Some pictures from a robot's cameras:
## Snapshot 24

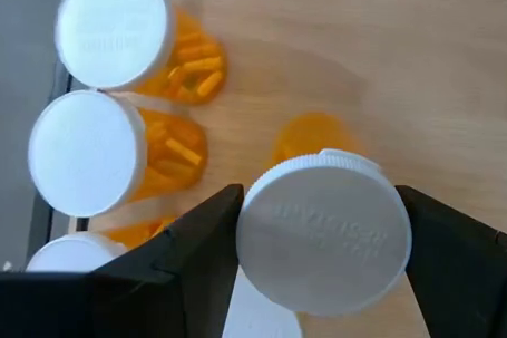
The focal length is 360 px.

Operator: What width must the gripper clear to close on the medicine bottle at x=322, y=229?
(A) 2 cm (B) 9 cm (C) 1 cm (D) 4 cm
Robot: (D)
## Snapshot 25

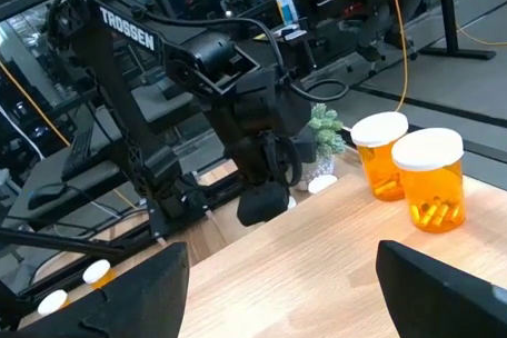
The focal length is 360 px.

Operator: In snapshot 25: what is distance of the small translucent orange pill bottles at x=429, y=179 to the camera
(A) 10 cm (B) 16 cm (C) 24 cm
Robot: (C)
